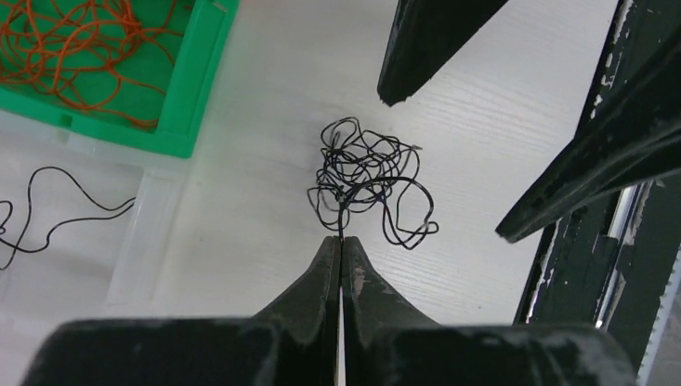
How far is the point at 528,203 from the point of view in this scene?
10.3 centimetres

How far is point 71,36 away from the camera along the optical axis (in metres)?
0.282

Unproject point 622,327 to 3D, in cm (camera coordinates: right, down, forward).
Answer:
(24.7, 11.8, 34.5)

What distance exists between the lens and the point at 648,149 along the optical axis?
0.301 ft

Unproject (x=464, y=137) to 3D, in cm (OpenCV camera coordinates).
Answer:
(10.1, -4.5, 32.3)

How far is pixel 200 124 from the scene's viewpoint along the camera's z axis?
0.280 meters

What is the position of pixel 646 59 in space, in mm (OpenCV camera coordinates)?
(257, -113, 330)

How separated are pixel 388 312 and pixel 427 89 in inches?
10.56

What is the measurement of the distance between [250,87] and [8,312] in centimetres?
25.1

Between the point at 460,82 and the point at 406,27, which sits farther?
the point at 460,82

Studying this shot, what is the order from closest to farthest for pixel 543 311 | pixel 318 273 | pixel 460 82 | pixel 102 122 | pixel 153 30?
pixel 318 273 → pixel 102 122 → pixel 153 30 → pixel 460 82 → pixel 543 311

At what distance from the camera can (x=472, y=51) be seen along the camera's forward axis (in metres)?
0.318

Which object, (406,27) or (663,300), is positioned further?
(663,300)

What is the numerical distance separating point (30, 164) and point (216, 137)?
13.6cm

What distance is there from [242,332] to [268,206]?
286 mm

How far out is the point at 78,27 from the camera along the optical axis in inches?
11.18

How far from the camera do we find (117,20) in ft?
0.920

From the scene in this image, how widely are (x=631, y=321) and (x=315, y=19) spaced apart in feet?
1.213

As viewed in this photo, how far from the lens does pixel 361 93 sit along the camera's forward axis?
31.4cm

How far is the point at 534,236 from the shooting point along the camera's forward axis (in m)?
0.336

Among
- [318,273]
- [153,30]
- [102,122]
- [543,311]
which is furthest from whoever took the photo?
[543,311]

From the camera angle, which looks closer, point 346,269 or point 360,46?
point 346,269

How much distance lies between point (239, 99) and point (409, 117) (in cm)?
13.3
